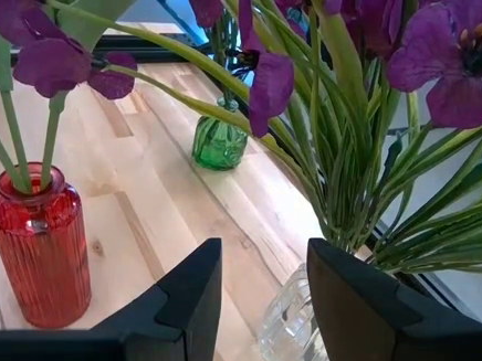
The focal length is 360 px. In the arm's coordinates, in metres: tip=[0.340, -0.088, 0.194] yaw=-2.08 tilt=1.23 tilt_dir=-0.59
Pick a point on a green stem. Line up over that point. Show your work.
Green stem: pixel (6, 97)
Going straight down, the gripper lands: below the image
Error right in the image ≈ -0.130 m
Error up in the image ≈ 0.104 m
Image right, in the arm's axes = (cos(yaw), sin(yaw)) = (cos(-2.08), sin(-2.08)) = (-0.487, -0.873)
Image up, in the arm's axes = (-sin(yaw), cos(yaw)) = (0.873, -0.487)
Move = error right × image right + error up × image up = -0.130 × (-0.487, -0.873) + 0.104 × (0.873, -0.487) = (0.154, 0.063) m
Target = tip + move = (0.340, -0.088) + (0.154, 0.063) = (0.494, -0.025) m
Distance to move = √(0.154² + 0.063²) = 0.166 m
Lined up already (within 0.02 m)? 0.166 ≥ 0.02, so no
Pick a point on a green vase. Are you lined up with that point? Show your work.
Green vase: pixel (220, 137)
Going straight down, the gripper lands: below the image
Error right in the image ≈ -0.003 m
Error up in the image ≈ 0.309 m
Image right, in the arm's axes = (cos(yaw), sin(yaw)) = (cos(-2.08), sin(-2.08)) = (-0.487, -0.873)
Image up, in the arm's axes = (-sin(yaw), cos(yaw)) = (0.873, -0.487)
Move = error right × image right + error up × image up = -0.003 × (-0.487, -0.873) + 0.309 × (0.873, -0.487) = (0.271, -0.148) m
Target = tip + move = (0.340, -0.088) + (0.271, -0.148) = (0.611, -0.236) m
Distance to move = √(0.271² + (-0.148)²) = 0.309 m
Lined up (within 0.02 m)? 0.309 ≥ 0.02, so no
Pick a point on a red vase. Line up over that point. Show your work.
Red vase: pixel (35, 220)
Going straight down, the gripper lands: below the image
Error right in the image ≈ -0.116 m
Error up in the image ≈ 0.082 m
Image right, in the arm's axes = (cos(yaw), sin(yaw)) = (cos(-2.08), sin(-2.08)) = (-0.487, -0.873)
Image up, in the arm's axes = (-sin(yaw), cos(yaw)) = (0.873, -0.487)
Move = error right × image right + error up × image up = -0.116 × (-0.487, -0.873) + 0.082 × (0.873, -0.487) = (0.128, 0.061) m
Target = tip + move = (0.340, -0.088) + (0.128, 0.061) = (0.468, -0.027) m
Distance to move = √(0.128² + 0.061²) = 0.142 m
Lined up already (within 0.02 m)? 0.142 ≥ 0.02, so no
